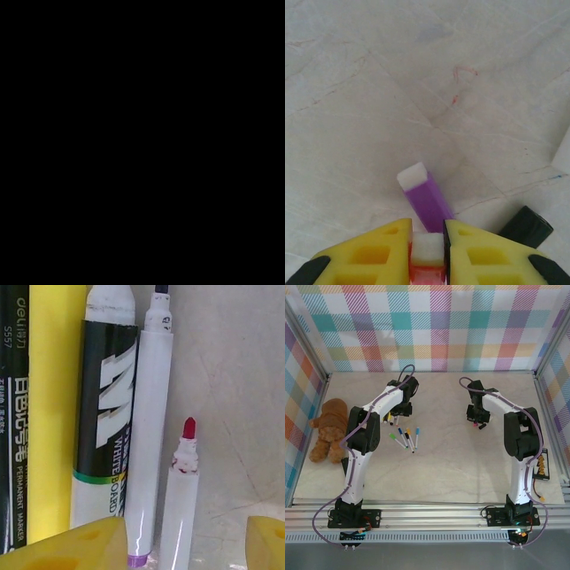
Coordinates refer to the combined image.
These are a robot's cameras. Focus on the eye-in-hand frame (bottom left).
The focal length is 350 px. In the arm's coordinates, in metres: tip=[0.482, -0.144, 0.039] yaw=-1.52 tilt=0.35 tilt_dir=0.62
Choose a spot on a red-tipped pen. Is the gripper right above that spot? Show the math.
Red-tipped pen: pixel (181, 496)
Going straight down, the gripper lands at: (194, 514)
Gap right in the picture ≈ -0.004 m
Gap up in the picture ≈ 0.005 m
Picture right, in the arm's axes = (cos(yaw), sin(yaw)) = (cos(-1.52), sin(-1.52)) = (0.051, -0.999)
Picture up, in the arm's axes = (-sin(yaw), cos(yaw)) = (0.999, 0.051)
Move = gap right × picture right + gap up × picture up = -0.004 × (0.051, -0.999) + 0.005 × (0.999, 0.051) = (0.005, 0.004) m
Goal = tip + move = (0.482, -0.144) + (0.005, 0.004) = (0.487, -0.140) m
Distance to move = √(0.005² + 0.004²) = 0.006 m
Lined up (within 0.02 m)? 0.006 < 0.02, so yes
